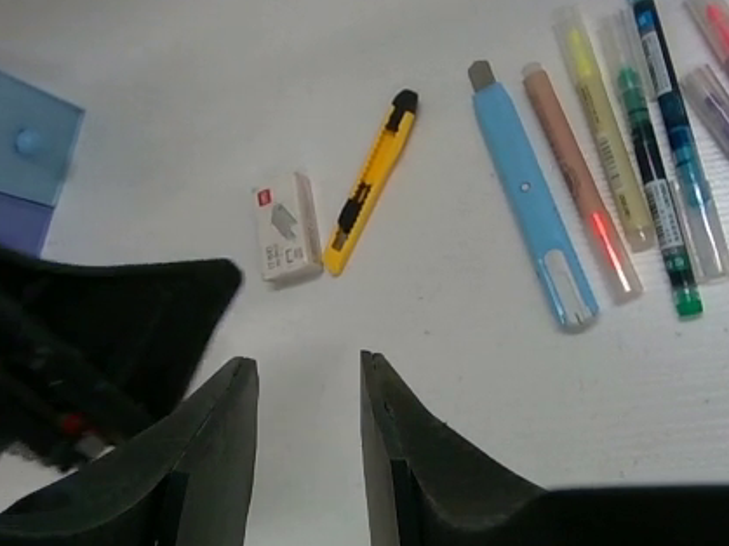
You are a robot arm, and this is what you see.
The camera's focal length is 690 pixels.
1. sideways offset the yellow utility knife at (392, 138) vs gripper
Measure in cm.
3.8cm to the right
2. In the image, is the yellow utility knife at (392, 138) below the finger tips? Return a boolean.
false
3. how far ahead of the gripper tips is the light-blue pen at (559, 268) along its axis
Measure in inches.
about 4.6in
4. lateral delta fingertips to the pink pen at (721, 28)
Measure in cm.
17.0cm to the right
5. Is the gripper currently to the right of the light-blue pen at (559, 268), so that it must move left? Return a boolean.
false
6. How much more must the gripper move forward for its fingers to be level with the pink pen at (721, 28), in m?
about 0.183m
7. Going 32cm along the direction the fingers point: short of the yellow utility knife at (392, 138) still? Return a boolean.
false
